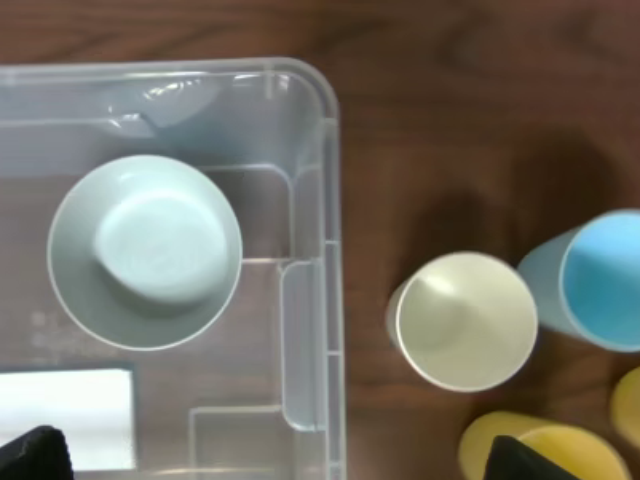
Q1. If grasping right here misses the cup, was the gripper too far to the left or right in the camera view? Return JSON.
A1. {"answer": "left"}

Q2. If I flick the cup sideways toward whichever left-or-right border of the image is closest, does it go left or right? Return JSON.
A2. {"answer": "right"}

